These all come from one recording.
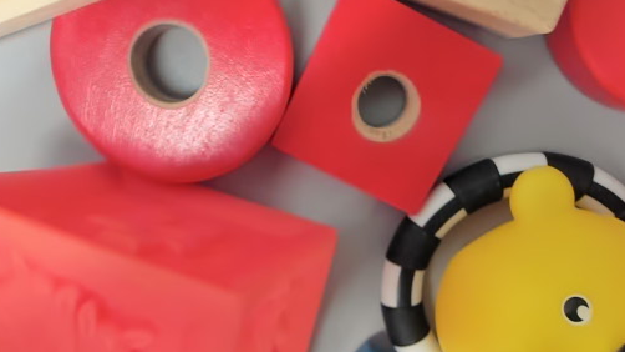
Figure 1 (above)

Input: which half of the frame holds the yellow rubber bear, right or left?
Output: right
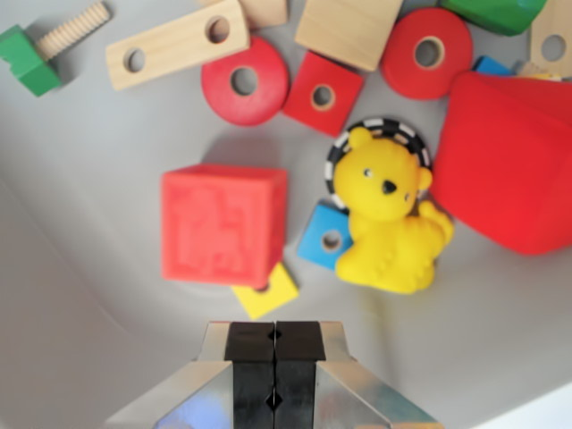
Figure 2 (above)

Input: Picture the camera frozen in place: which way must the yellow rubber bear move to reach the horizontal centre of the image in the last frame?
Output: left
